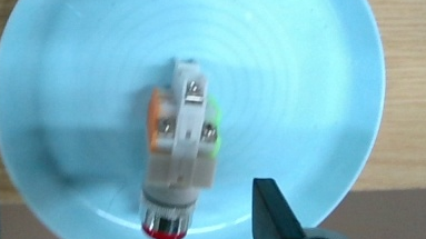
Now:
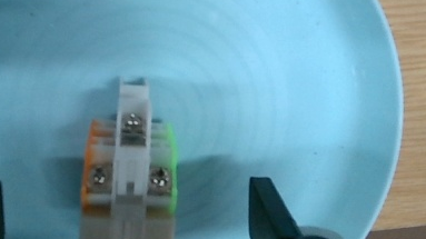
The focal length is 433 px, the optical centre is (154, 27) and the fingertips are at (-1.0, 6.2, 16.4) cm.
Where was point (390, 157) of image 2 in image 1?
[371, 134]
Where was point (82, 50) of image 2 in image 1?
[148, 34]
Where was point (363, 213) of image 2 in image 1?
[346, 177]
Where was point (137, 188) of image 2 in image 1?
[193, 136]
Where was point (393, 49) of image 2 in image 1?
[380, 51]
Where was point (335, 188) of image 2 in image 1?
[327, 155]
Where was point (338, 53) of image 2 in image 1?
[339, 51]
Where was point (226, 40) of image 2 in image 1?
[256, 35]
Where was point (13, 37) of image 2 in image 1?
[97, 21]
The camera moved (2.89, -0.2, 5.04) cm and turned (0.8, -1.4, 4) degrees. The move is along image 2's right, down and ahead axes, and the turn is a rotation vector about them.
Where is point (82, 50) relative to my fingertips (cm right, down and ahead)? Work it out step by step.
Same point in image 1: (148, 34)
Lens distortion: small
Without the rotation = (148, 34) rotated by (-0.8, 1.4, -4) degrees = (159, 40)
Disparity in x = 159 - 82 = 77 px
Pixels from centre = 159 - 154 = 5 px
Depth = (focal length * move right - pixels from centre * move ahead) / disparity = (433 * 2.89 - 5 * 5.04) / 77 = (1251.37 - 25.2) / 77 = 1226.17 / 77 = 15.9 cm
Right of the camera = (x - centre x) * depth / focal length = (82 - 154) * 15.9 / 433 = -2.6 cm
Down from the camera = (y - centre y) * depth / focal length = (50 - 27) * 15.9 / 433 = 0.8 cm
From the fingertips = (right, down, depth) - fingertips = (-2.6, 0.8, 15.9) - (-1.0, 6.2, 16.4) = (-1.6, -5.4, -0.5) cm
Is that point where the fingertips would close? no
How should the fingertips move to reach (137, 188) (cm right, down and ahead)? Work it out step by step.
Same point in image 1: (193, 136)
Lens distortion: small
Without the rotation = (193, 136) rotated by (-0.8, 1.4, -4) degrees = (212, 139)
Disparity in x = 212 - 137 = 75 px
Pixels from centre = 212 - 154 = 58 px
Depth = (focal length * move right - pixels from centre * move ahead) / disparity = (433 * 2.89 - 58 * 5.04) / 75 = (1251.37 - 292.32) / 75 = 959.05 / 75 = 12.8 cm
Right of the camera = (x - centre x) * depth / focal length = (137 - 154) * 12.8 / 433 = -0.5 cm
Down from the camera = (y - centre y) * depth / focal length = (188 - 27) * 12.8 / 433 = 4.8 cm
From the fingertips = (right, down, depth) - fingertips = (-0.5, 4.8, 12.8) - (-1.0, 6.2, 16.4) = (0.5, -1.4, -3.6) cm
Is that point where the fingertips would close? maybe
